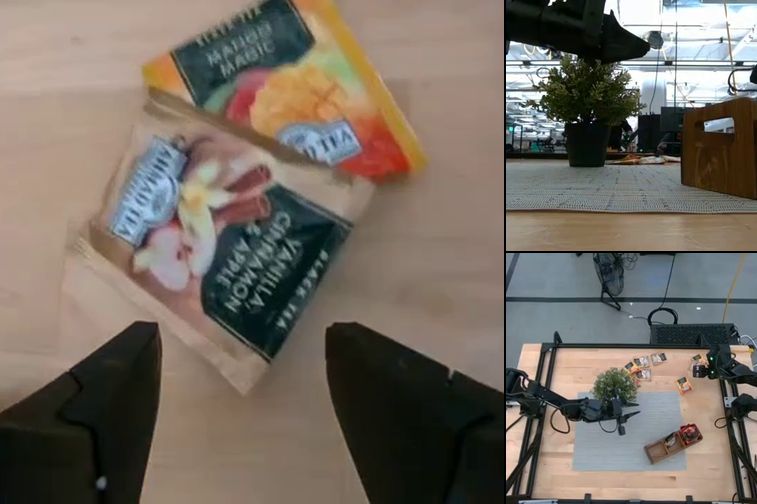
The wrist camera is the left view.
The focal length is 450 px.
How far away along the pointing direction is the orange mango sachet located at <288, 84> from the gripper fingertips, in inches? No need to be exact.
2
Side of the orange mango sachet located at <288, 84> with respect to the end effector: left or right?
right
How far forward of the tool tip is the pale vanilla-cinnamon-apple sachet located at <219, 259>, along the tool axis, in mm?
21
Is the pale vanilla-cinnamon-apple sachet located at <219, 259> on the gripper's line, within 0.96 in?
Yes
